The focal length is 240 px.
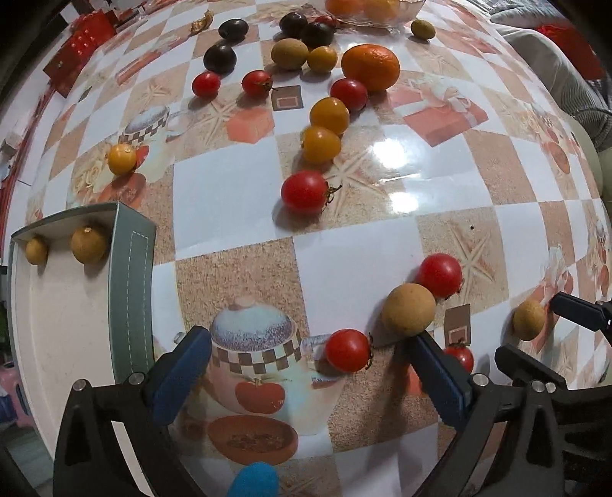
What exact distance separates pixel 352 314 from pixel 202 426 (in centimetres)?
11.1

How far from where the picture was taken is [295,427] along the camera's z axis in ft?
0.346

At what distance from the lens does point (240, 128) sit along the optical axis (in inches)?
4.95

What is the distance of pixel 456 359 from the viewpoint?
7.4 centimetres

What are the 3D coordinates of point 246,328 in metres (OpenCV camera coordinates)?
(-0.031, 0.034, 0.112)

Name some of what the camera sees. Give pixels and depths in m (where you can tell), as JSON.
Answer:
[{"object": "smooth red cherry tomato", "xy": [347, 350], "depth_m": 0.096}, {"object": "glossy checkered tabletop", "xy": [237, 199], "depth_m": 0.120}, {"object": "shallow tray", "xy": [132, 290], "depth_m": 0.094}, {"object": "glass bowl", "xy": [382, 19]}]

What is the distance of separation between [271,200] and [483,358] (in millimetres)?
160

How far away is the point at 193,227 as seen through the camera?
0.118m

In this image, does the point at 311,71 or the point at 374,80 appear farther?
the point at 311,71

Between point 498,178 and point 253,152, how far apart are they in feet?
0.561

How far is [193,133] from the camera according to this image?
12.6cm

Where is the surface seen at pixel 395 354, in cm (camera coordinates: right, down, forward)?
(4.6, 4.9, 11.0)

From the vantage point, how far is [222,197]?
0.120 m

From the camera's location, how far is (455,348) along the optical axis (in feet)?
0.344

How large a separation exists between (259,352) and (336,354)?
40 mm

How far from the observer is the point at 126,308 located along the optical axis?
0.089m
